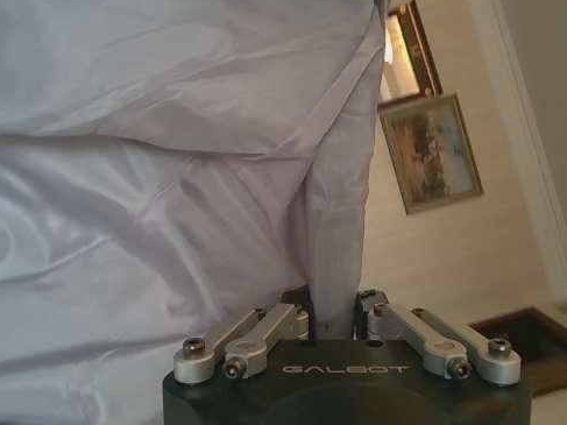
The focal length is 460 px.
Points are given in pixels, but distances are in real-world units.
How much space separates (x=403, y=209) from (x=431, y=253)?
415mm

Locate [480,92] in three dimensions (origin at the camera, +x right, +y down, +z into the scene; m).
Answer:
(1.531, -0.934, 3.431)

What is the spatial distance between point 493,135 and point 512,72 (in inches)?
19.97

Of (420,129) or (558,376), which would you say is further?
(420,129)

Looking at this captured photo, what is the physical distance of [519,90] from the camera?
338.3cm

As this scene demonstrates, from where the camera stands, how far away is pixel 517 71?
3.349m

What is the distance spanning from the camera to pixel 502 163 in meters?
3.452

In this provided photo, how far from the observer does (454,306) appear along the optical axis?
139.99 inches

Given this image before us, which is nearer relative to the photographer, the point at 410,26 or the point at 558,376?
the point at 558,376

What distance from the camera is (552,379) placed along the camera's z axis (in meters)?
2.443

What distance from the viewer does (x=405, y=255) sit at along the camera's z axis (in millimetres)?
3584

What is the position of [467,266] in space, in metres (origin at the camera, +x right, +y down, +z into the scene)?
(1.452, 0.424, 3.538)

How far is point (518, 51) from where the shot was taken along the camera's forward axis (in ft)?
10.703

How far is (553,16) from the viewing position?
2.697 metres

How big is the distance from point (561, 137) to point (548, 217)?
689 mm

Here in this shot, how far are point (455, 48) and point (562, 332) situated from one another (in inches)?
86.40

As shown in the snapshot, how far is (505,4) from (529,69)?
1.726 ft

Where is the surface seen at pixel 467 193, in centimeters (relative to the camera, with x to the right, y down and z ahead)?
(143.8, -14.5, 348.7)

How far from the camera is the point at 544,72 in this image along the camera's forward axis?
3007 millimetres

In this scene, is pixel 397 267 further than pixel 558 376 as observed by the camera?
Yes

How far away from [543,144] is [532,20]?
93.6 centimetres
